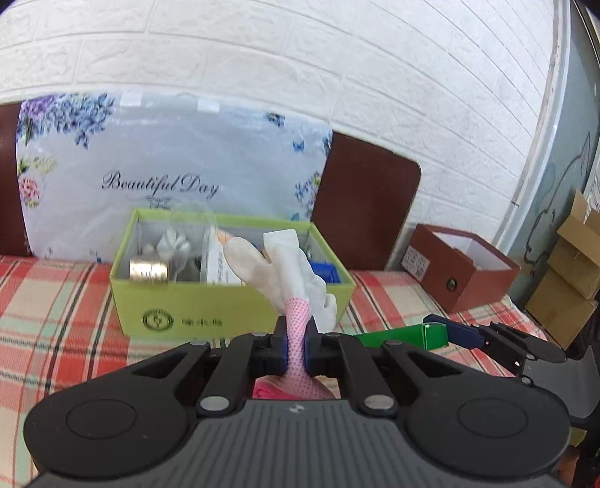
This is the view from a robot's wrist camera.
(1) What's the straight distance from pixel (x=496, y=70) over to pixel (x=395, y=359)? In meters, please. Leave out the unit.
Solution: 0.733
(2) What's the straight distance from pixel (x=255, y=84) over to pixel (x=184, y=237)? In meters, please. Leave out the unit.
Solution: 0.243
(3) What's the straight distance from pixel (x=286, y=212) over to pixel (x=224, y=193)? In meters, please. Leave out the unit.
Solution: 0.104
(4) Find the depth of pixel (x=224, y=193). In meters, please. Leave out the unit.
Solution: 0.387
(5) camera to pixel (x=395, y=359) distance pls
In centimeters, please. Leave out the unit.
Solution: 8.3
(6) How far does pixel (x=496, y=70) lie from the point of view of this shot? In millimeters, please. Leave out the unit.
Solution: 423
